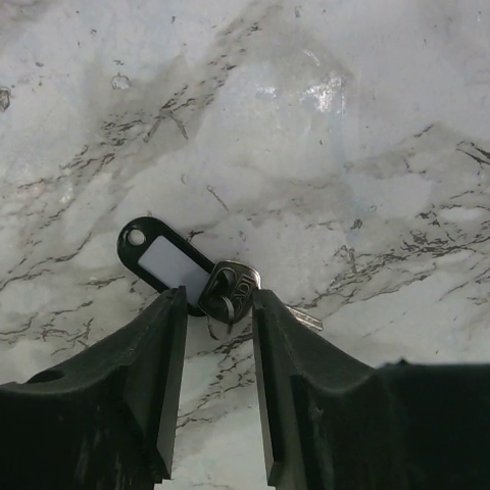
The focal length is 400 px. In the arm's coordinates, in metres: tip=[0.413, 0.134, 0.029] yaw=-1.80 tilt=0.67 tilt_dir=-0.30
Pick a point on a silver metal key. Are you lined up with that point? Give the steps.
Silver metal key: pixel (225, 300)
Spot straight below the gripper: (217, 292)
Gap right in the image: about 0.003 m
Gap up in the image: about -0.004 m
Image right, in the arm's axes = (cos(yaw), sin(yaw)) = (cos(-1.80), sin(-1.80)) = (-0.227, -0.974)
Image up, in the arm's axes = (-sin(yaw), cos(yaw)) = (0.974, -0.227)
Move = gap right * image right + gap up * image up = 0.003 * (-0.227, -0.974) + (-0.004) * (0.974, -0.227) = (-0.005, -0.002) m
Goal = tip + move = (0.413, 0.134) + (-0.005, -0.002) = (0.408, 0.132) m
Length of the move = sqrt((-0.005)^2 + (-0.002)^2) = 0.005 m
Lined up (within 0.02 m)? 0.005 < 0.02, so yes
